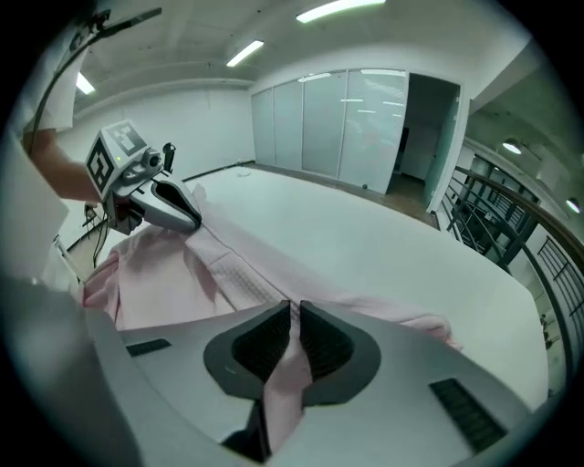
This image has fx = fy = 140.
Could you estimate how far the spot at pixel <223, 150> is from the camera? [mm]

3687 mm

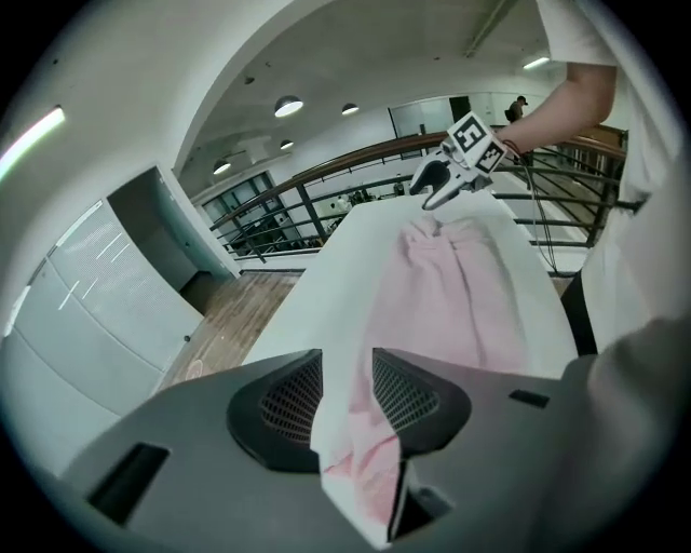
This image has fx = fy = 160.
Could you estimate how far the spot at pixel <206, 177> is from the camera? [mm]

3781 mm

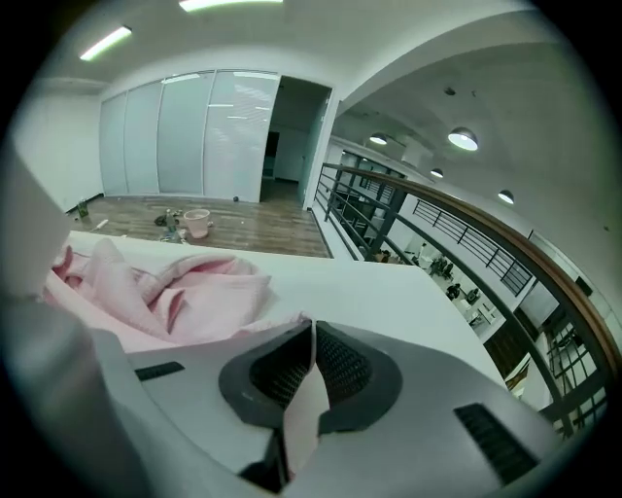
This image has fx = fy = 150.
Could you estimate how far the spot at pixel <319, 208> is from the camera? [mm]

2861 mm

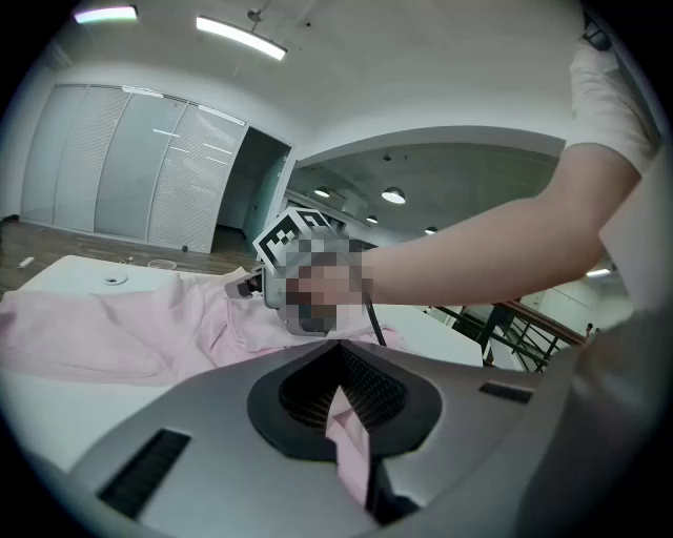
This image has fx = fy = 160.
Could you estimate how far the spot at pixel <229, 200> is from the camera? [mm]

4467 mm

